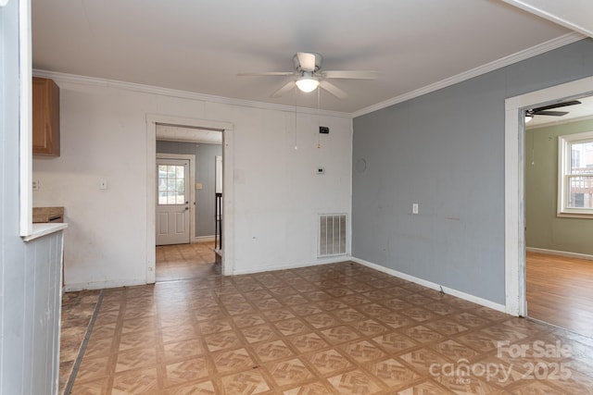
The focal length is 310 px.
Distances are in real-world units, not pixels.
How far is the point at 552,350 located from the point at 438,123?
8.70ft

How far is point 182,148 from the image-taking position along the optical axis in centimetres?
766

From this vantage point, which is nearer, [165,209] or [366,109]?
[366,109]

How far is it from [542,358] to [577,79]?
2362 millimetres

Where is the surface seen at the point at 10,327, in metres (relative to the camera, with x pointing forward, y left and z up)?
(1.05, 0.97, -0.44)

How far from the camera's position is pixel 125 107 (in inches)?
160

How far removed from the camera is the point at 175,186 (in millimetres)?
7660

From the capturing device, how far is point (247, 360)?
2320 mm

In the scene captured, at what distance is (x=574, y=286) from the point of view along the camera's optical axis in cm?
412

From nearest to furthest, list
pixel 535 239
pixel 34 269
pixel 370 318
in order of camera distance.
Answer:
1. pixel 34 269
2. pixel 370 318
3. pixel 535 239

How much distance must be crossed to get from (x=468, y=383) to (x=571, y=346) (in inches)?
48.0

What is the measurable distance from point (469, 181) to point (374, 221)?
67.9 inches

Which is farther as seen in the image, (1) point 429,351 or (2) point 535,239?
(2) point 535,239

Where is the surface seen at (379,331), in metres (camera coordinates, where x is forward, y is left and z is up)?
(2.79, -0.75, -1.21)

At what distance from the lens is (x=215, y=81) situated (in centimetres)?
395

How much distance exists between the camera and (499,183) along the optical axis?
10.9ft

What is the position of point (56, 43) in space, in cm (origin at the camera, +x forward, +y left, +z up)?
(295, 228, 147)

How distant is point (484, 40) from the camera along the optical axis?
9.28 ft

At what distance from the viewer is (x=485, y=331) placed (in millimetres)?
2799

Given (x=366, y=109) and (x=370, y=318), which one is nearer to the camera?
(x=370, y=318)

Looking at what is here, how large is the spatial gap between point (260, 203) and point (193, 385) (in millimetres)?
3100

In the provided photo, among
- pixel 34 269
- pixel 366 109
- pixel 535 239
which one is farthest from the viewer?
pixel 535 239

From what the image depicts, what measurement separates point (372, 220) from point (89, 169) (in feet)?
13.5
